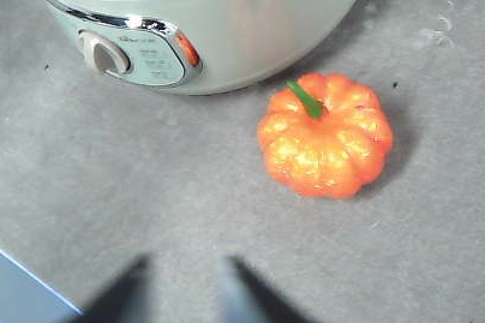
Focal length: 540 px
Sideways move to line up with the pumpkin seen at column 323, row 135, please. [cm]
Looks like 8.3 centimeters to the right.
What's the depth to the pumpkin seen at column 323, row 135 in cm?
About 32.9 centimeters.
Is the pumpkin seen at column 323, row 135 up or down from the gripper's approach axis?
Go down.
